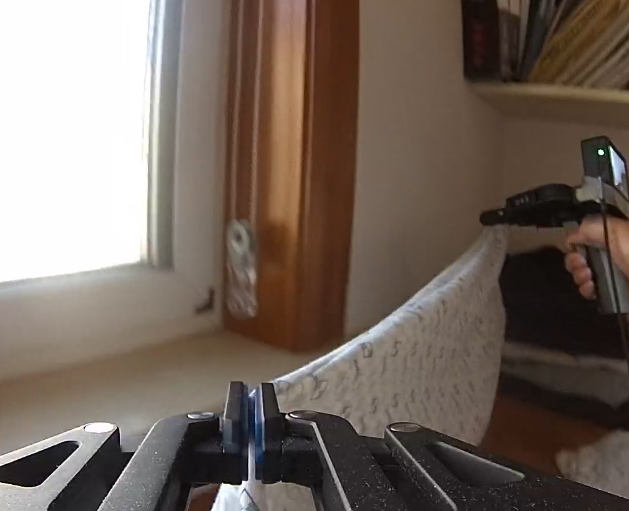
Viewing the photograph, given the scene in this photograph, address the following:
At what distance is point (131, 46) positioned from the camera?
0.402 meters

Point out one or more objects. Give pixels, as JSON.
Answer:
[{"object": "white printed cloth garment", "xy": [429, 353]}]

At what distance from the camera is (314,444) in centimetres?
8.9

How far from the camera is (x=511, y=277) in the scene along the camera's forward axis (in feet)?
2.227

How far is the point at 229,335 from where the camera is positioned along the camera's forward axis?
472 millimetres

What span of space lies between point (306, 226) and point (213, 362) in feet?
0.484

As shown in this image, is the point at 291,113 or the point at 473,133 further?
the point at 473,133

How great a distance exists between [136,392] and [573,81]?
72.5 centimetres

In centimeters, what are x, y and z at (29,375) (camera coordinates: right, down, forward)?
(-23.3, 9.8, 32.6)

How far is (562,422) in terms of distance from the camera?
532mm

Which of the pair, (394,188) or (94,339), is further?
(394,188)

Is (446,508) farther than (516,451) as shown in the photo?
No

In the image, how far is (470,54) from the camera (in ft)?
2.208

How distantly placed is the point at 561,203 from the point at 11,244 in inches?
20.17

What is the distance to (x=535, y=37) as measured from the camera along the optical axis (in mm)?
630

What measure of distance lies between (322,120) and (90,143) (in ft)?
0.705

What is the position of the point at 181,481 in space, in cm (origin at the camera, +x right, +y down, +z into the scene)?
(-2.2, 3.9, 7.2)

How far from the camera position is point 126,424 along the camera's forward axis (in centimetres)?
28.0
